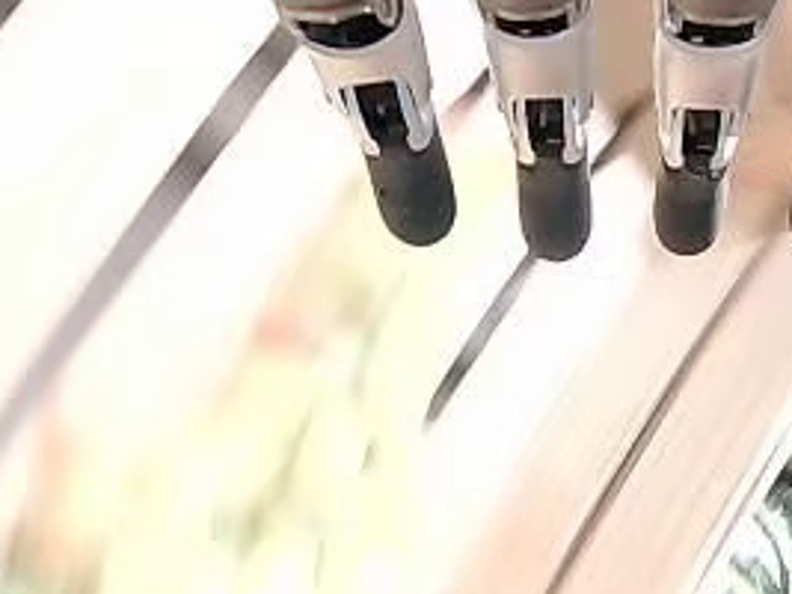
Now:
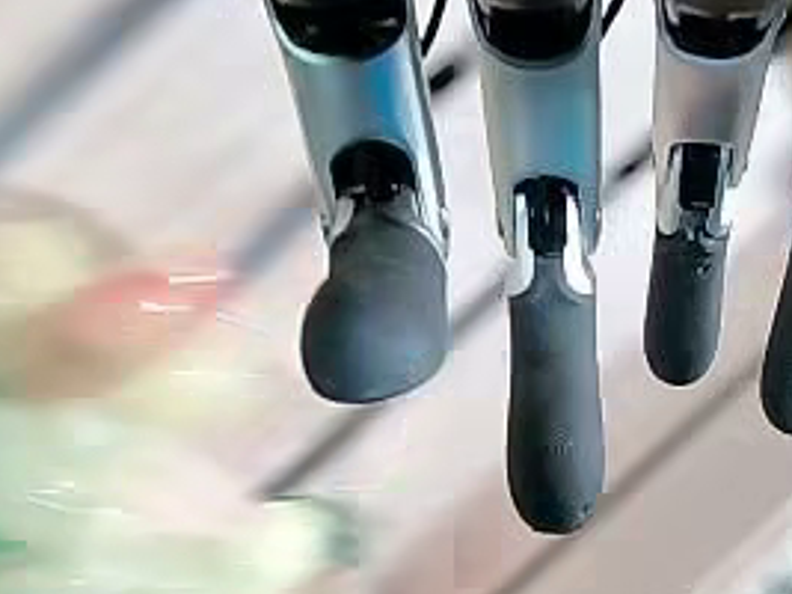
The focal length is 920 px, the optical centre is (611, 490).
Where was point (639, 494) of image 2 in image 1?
[607, 524]
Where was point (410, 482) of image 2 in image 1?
[416, 573]
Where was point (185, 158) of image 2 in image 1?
[199, 368]
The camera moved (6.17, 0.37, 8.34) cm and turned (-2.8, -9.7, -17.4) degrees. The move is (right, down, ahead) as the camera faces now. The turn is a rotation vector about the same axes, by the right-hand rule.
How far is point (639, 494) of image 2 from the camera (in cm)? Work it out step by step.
In image 1: (607, 524)
Lens distortion: small
Corrected for the turn = (607, 524) rotated by (2.8, 9.7, 17.4) degrees = (758, 501)
Shift in x = 758 - 639 = 119 px
Pixels from centre = 758 - 611 = 147 px
Depth = (focal length · move right - pixels from centre · move ahead) / shift = (920 · 6.17 - 147 · 8.34) / 119 = (5676.4 - 1225.98) / 119 = 4450.42 / 119 = 37.4 cm
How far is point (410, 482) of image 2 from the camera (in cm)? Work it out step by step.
In image 1: (416, 573)
Lens distortion: small
Corrected for the turn = (416, 573) rotated by (2.8, 9.7, 17.4) degrees = (564, 490)
Shift in x = 564 - 410 = 154 px
Pixels from centre = 564 - 611 = -47 px
Depth = (focal length · move right - pixels from centre · move ahead) / shift = (920 · 6.17 - (-47) · 8.34) / 154 = (5676.4 - (-391.98)) / 154 = 6068.38 / 154 = 39.4 cm
